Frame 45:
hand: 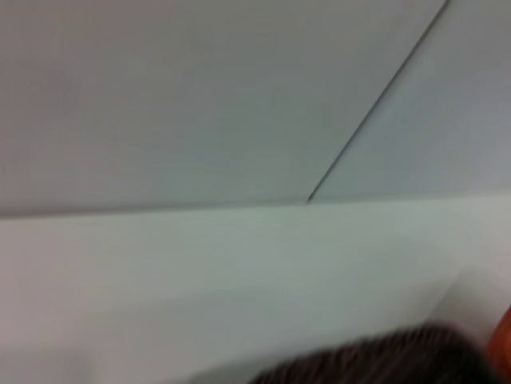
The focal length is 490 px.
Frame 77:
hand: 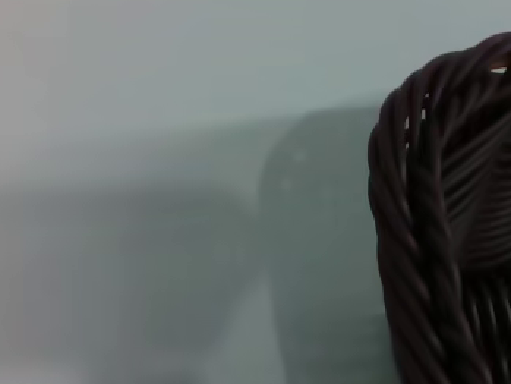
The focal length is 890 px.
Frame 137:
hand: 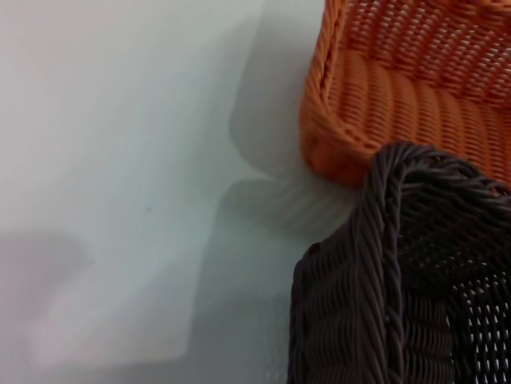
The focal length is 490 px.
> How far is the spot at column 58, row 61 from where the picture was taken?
Roughly 36.9 cm.
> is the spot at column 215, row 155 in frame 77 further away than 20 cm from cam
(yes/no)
Yes.
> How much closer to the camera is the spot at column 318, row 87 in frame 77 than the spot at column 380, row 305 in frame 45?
23.3 cm.
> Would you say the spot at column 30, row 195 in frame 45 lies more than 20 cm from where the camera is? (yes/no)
Yes.
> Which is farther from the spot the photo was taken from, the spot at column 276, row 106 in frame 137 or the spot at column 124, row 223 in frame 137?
The spot at column 276, row 106 in frame 137.
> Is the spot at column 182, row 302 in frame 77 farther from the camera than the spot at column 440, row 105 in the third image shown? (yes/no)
No.
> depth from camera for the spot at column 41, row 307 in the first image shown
Roughly 42.3 cm.
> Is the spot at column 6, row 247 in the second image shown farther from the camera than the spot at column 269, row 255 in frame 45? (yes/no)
No.
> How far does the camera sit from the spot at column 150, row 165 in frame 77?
Roughly 34.4 cm.
